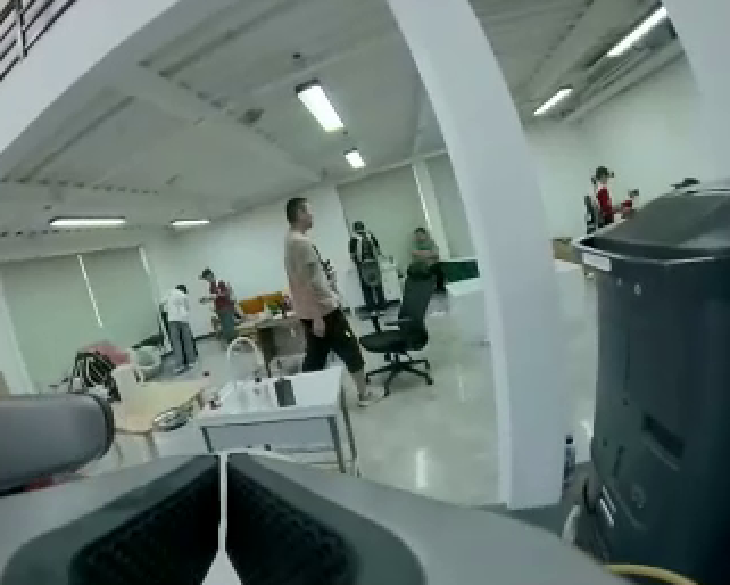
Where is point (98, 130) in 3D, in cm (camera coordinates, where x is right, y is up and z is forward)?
(-203.9, 137.0, 203.5)

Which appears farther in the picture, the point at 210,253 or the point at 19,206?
the point at 210,253

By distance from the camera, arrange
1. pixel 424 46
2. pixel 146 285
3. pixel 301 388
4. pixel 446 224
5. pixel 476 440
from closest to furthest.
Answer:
pixel 424 46
pixel 301 388
pixel 476 440
pixel 146 285
pixel 446 224

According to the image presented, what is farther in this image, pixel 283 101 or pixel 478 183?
pixel 283 101

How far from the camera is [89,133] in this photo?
1.994m

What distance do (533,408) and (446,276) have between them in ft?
15.149

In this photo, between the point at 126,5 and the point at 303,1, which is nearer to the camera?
the point at 126,5

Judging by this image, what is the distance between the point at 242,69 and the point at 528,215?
2.214 m

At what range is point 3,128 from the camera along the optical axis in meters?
1.268

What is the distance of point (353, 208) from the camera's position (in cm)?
565.5

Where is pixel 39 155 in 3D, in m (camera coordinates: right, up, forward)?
(-2.641, 1.230, 1.899)

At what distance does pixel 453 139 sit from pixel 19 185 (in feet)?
12.451

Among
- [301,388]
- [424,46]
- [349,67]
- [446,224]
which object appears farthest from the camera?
[446,224]

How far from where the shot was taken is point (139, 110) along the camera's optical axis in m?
2.051

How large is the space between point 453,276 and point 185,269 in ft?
13.957

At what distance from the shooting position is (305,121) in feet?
11.618

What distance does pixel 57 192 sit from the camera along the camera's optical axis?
2592mm

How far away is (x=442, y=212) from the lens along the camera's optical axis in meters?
5.691

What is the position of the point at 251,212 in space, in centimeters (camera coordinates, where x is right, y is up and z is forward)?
(-168.5, 124.5, 500.6)

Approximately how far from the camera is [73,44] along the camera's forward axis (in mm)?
1153

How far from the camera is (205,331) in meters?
4.501

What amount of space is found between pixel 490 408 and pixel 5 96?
4154mm

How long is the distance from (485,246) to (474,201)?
0.148 meters
